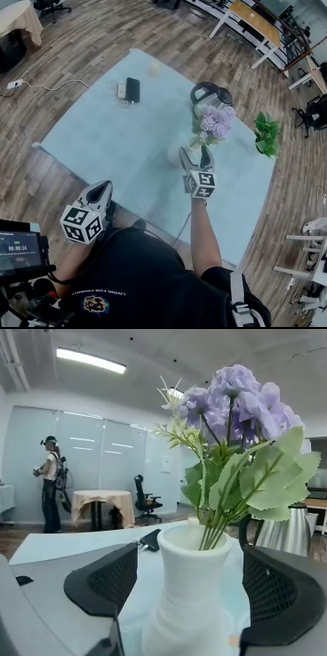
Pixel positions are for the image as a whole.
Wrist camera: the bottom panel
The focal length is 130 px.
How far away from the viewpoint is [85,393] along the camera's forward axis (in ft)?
8.65

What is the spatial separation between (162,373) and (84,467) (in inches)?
115.91

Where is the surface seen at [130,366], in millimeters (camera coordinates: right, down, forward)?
(-894, -2893, 2409)

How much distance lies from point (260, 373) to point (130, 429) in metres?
3.63

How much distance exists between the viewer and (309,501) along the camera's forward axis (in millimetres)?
1487

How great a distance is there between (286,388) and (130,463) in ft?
14.36

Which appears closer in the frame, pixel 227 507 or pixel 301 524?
pixel 227 507

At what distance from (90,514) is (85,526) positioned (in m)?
0.30

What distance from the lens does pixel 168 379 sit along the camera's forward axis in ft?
9.18

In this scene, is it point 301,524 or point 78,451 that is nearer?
point 301,524

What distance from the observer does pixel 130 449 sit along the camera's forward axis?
3476mm

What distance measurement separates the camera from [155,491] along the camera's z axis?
12.889ft

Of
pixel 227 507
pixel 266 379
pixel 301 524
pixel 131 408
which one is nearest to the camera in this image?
pixel 227 507

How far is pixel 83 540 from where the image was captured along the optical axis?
481 millimetres

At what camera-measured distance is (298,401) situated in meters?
1.73

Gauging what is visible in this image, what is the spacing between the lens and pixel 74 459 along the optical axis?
2.82 meters

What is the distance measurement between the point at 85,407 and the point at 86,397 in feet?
0.91

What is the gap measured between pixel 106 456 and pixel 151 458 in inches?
48.65

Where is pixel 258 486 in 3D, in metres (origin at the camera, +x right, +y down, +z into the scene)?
(0.071, -0.004, 0.085)

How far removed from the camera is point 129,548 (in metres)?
0.08

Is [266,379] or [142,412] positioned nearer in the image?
[266,379]

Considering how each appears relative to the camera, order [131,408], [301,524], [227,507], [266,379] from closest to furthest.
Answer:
[227,507]
[301,524]
[266,379]
[131,408]

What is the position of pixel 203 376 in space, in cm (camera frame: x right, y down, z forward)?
(92.2, -292.2, 258.7)
